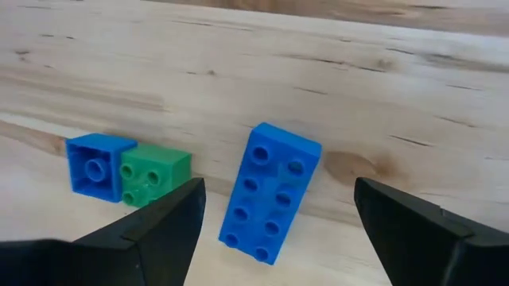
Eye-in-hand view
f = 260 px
What is the two-direction offset between the gripper axis and the long blue brick at 270,193?

Left 0.5 cm, then down 0.8 cm

L/R offset to the small blue cube at 94,162 from the tips?

Left 10.2 cm

How much more forward travel do the fingers need to be level with the long blue brick at 270,193?

0.8 cm

How far does the green cube at 155,175 sit to either side of the jaws?

Left 6.6 cm

Distance the end effector must still advance to come level with the small blue cube at 94,162?

3.4 cm

